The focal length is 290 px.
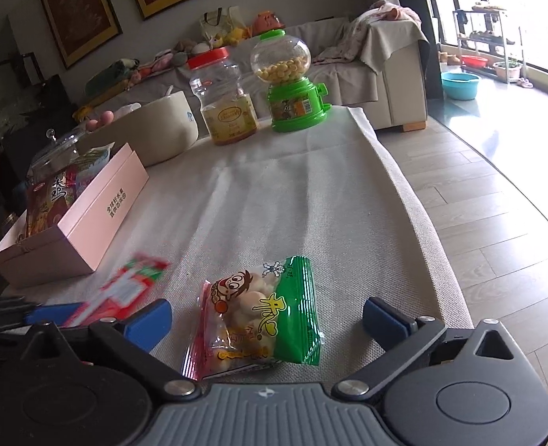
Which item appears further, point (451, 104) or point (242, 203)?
point (451, 104)

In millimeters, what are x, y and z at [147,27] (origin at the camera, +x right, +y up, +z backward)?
(-1000, 1576, -1820)

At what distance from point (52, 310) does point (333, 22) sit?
216.2 centimetres

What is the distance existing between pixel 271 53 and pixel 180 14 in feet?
6.863

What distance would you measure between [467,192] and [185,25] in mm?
2181

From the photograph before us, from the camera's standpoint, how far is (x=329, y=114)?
1.376 ft

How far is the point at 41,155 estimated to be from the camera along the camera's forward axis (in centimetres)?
64.8

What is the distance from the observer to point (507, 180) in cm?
96.5

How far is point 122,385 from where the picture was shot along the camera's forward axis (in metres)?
0.050

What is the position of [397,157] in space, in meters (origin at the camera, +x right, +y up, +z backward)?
(0.608, 0.326, -1.340)

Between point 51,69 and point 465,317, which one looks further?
point 51,69

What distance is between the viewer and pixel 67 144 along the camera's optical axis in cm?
66.3

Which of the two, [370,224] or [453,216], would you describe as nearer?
[370,224]

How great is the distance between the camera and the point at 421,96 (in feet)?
4.569

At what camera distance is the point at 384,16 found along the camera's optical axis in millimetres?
1177

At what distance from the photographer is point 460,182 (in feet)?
3.443

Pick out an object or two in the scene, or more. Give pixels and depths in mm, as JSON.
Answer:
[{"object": "green-and-red bag", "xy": [262, 315], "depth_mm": 147}, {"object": "table", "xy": [302, 201], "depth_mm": 256}]

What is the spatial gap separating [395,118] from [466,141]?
0.426m
